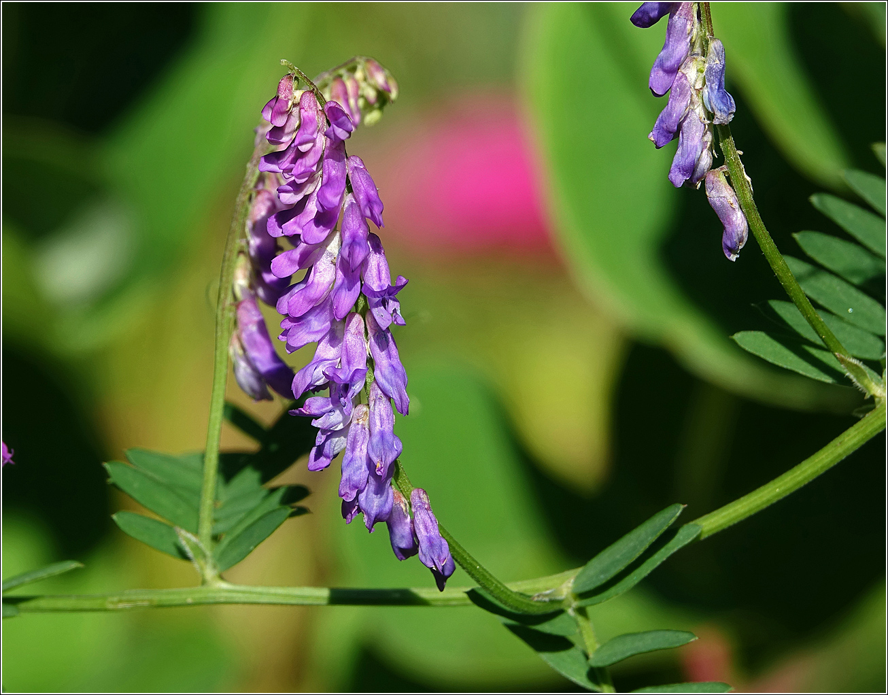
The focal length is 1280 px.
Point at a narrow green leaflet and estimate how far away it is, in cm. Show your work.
Location: (643, 566)
Edge pixels: (580, 604), (699, 526)
Span in pixels = sqrt((699 - 580)^2 + (604 - 526)^2) = 142 px
Physical span ≈ 1.6 cm
Distance from the camera = focal length * physical span / span in pixels = 1280 * 1.6 / 142 = 14.4 cm
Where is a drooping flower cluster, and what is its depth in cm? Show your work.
Location: (336, 296)
Edge pixels: (293, 76), (396, 555)
Span in pixels = sqrt((396 - 293)^2 + (555 - 76)^2) = 490 px
Physical span ≈ 5.0 cm
Distance from the camera = focal length * physical span / span in pixels = 1280 * 5.0 / 490 = 13.1 cm
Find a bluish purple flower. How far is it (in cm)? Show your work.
Location: (388, 365)
Edge pixels: (369, 313), (405, 415)
Span in pixels = sqrt((405 - 369)^2 + (415 - 313)^2) = 108 px
Physical span ≈ 1.1 cm
Distance from the camera = focal length * physical span / span in pixels = 1280 * 1.1 / 108 = 13.0 cm
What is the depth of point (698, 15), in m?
0.13
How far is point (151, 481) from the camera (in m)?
0.17
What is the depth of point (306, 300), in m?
0.13
